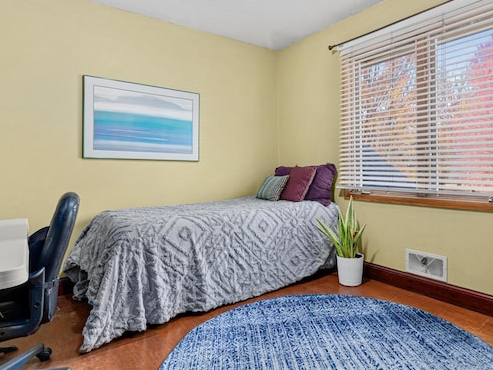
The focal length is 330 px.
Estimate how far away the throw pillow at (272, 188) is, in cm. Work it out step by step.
Edge pixels: (257, 197), (288, 175)
Actual span: about 39.7 cm
Apparent span = sqrt((288 - 257)^2 + (197 - 175)^2) = 38 px
Depth = focal length * actual span / apparent span = 330 * 39.7 / 38 = 344.8 cm
